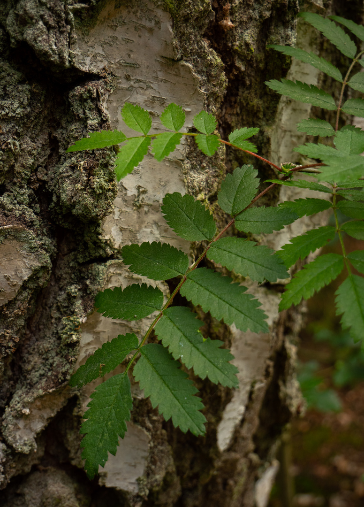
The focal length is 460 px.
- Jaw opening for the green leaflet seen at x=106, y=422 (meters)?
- 0.017 metres
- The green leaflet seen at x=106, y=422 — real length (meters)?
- 0.042 metres
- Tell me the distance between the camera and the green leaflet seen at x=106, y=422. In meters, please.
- 0.178 metres
